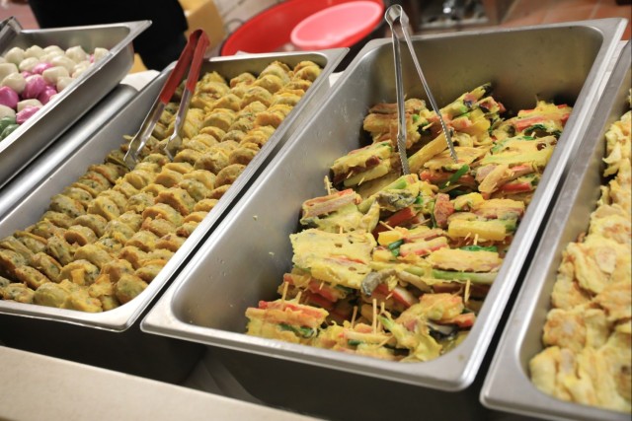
1. For the point at column 406, row 307 and the metal tong seen at column 400, row 83, which is farther from the camera?
1) the metal tong seen at column 400, row 83
2) the point at column 406, row 307
1
2. Say how far the metal tong seen at column 400, row 83 is from the point at column 565, row 204.
1) 28.5 centimetres
2) 53.7 centimetres
1
3. If you stretched a string from the point at column 406, row 307 straight to the point at column 593, row 193, how long would it be?
1) 19.8 centimetres
2) 32.4 centimetres
1
4. How far from the camera would you say the point at column 593, row 193 is?
1) 144.7 centimetres
2) 88.5 centimetres
2
5. Range to the point at column 565, row 204?
1) 43.3 centimetres
2) 84.8 centimetres
2
6. The point at column 513, row 214 is how far from the camera?
1) 203.5 centimetres
2) 138.7 centimetres
3) 94.6 centimetres
3
